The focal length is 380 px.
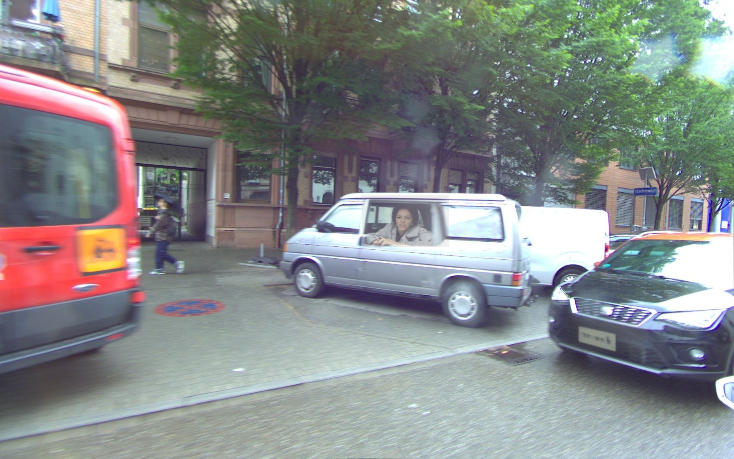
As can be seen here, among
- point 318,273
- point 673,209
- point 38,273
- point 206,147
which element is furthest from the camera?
point 673,209

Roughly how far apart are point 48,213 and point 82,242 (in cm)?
32

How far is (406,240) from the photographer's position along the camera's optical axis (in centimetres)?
607

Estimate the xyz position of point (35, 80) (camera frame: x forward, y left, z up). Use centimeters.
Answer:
(284, 252, 110)

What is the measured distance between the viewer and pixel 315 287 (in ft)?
22.7

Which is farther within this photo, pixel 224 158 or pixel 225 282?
pixel 224 158

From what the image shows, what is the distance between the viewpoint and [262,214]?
44.3ft

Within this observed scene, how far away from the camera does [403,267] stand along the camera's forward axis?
20.0ft

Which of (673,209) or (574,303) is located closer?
(574,303)

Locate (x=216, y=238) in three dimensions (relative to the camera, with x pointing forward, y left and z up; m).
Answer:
(12.65, 5.14, -0.18)

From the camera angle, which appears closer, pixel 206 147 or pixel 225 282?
pixel 225 282

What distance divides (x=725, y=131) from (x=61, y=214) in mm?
23671

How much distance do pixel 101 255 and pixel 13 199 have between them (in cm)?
71

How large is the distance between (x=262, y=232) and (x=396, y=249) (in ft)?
27.8

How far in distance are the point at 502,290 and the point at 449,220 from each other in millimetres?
1277

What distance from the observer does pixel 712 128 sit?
58.5ft

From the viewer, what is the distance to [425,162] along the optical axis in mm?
16947

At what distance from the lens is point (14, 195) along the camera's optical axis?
9.04ft

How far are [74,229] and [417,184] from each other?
14.7 meters

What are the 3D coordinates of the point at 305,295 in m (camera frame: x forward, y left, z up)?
(7.04, 1.20, -1.13)

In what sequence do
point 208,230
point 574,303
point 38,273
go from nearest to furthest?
point 38,273
point 574,303
point 208,230

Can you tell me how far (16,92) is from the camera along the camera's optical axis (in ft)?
8.85

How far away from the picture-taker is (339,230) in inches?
264
